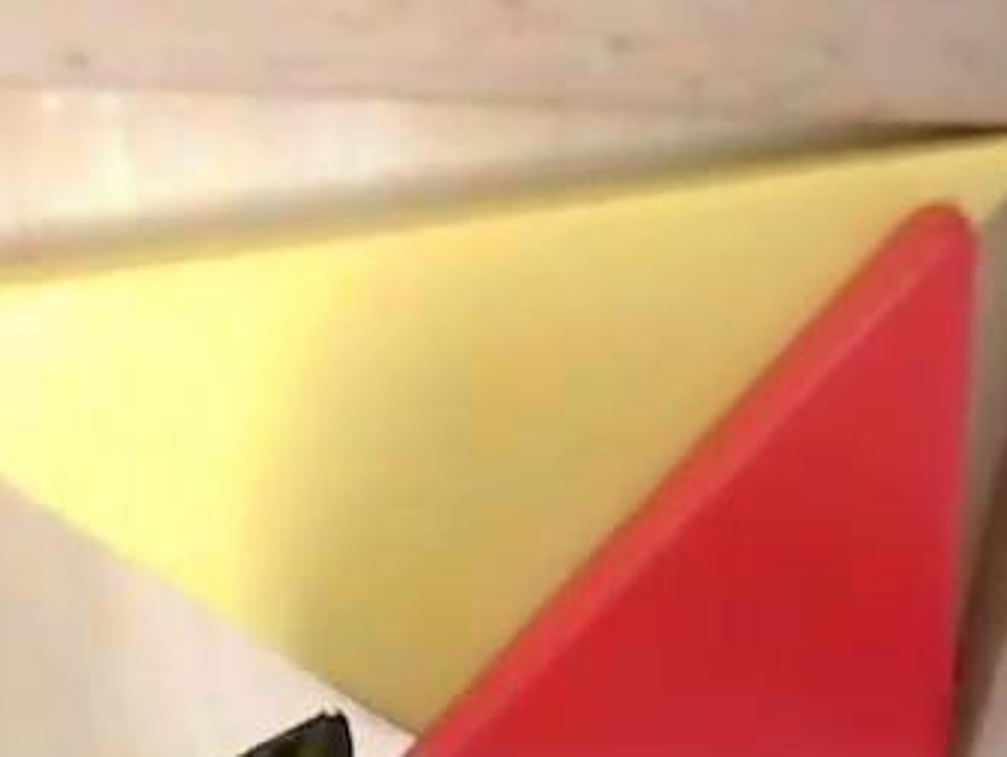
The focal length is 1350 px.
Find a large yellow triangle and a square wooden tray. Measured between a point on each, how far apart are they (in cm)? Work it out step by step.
Large yellow triangle: at (338, 433), depth ≈ 11.1 cm
Square wooden tray: at (424, 16), depth ≈ 9.7 cm
Difference across the image ≈ 3.0 cm
Depth difference = 11.1 − 9.7 = 1.4 cm
Distance = √(difference across the image² + depth difference²) = √(3.0² + 1.4²) = 3.3 cm
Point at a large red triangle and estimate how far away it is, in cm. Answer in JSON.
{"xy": [752, 731], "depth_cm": 11.4}
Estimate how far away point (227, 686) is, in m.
0.13
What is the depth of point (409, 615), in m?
0.12
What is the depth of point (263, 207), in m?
0.11
